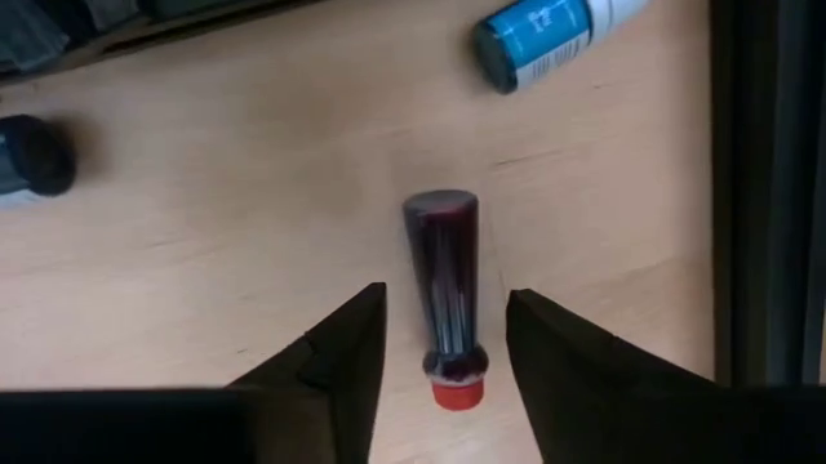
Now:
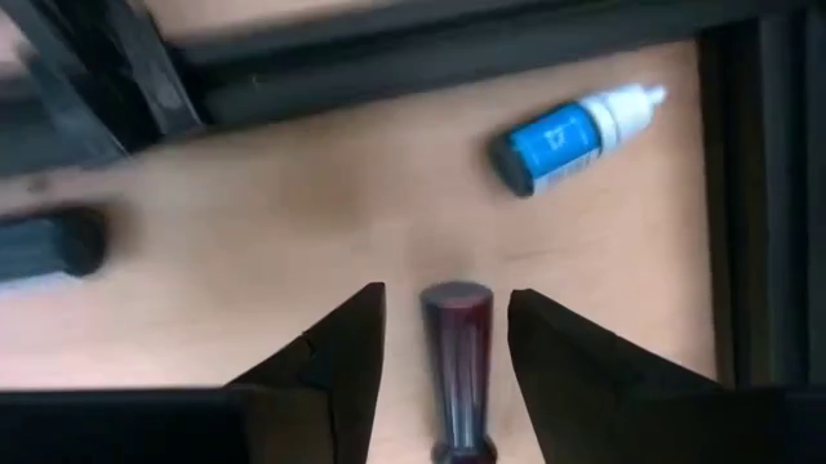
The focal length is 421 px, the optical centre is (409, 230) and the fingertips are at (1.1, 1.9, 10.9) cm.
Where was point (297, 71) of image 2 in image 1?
out of view
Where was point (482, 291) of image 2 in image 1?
[465, 196]
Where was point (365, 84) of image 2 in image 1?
out of view
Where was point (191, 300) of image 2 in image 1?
[171, 220]
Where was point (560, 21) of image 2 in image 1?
out of view
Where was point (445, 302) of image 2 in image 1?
[428, 208]
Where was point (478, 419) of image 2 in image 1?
[465, 326]
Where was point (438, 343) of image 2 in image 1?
[425, 263]
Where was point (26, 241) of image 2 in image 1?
out of view
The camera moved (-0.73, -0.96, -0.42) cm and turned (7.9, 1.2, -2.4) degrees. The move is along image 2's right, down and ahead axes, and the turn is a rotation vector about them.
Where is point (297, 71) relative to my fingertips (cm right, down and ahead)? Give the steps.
In image 1: out of view, so can't triangulate
Depth by eye ~ 9.3 cm
Right of the camera = (x - centre x) * depth / focal length = (297 - 409) * 9.3 / 421 = -2.5 cm
Down from the camera = (y - centre y) * depth / focal length = (71 - 230) * 9.3 / 421 = -3.5 cm
Offset = (right, down, depth) - fingertips = (-2.5, -3.5, 9.3) - (1.1, 1.9, 10.9) = (-3.6, -5.4, -1.6) cm
Between the fingers? no
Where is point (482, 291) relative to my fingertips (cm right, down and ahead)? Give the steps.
In image 1: (465, 196)
Lens distortion: small
With the camera's turn undone = (465, 196) rotated by (-7.9, -1.2, 2.4) degrees = (456, 256)
Shift in y = 256 - 291 = -35 px
Pixels from centre = 256 - 230 = 26 px
Depth = (focal length * move down - pixels from centre * move ahead) / shift = (421 * (-0.96) - 26 * (-0.42)) / (-35) = (-404.16 - (-10.92)) / (-35) = -393.24 / (-35) = 11.2 cm
Right of the camera = (x - centre x) * depth / focal length = (482 - 409) * 11.2 / 421 = 1.9 cm
Down from the camera = (y - centre y) * depth / focal length = (291 - 230) * 11.2 / 421 = 1.6 cm
Offset = (right, down, depth) - fingertips = (1.9, 1.6, 11.2) - (1.1, 1.9, 10.9) = (0.8, -0.3, 0.3) cm
Between the fingers? yes
